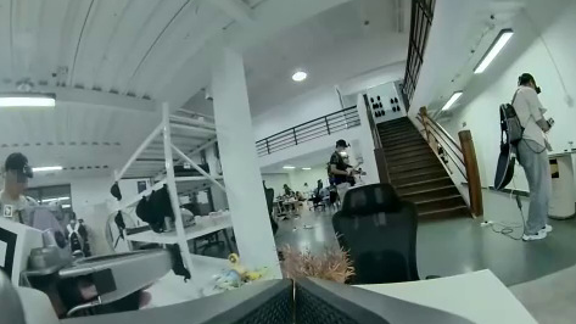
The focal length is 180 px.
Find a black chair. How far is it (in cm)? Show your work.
Pixel: (381, 225)
Opposite edges: (336, 234), (416, 232)
Size in the image = √((416 − 336)² + (234 − 232)²) = 80 px
Physical size ≈ 47.2 cm
Depth = focal length × physical size / size in the image = 180 × 47.2 / 80 = 106.2 cm
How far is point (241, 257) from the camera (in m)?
1.43
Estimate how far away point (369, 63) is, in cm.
535.4
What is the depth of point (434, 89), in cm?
327.6
